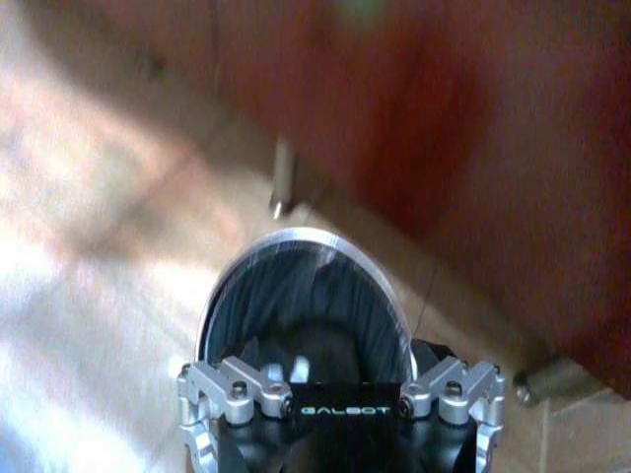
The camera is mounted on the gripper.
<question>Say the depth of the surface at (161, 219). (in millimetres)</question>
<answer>896 mm</answer>
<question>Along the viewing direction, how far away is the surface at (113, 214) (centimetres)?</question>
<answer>87.3 cm</answer>
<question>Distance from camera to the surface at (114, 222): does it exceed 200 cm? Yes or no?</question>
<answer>no</answer>
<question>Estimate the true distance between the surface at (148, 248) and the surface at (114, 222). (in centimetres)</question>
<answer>11.5 cm</answer>
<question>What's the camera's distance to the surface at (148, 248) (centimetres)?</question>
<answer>84.8 cm</answer>
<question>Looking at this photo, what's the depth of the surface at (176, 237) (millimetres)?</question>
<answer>878 mm</answer>
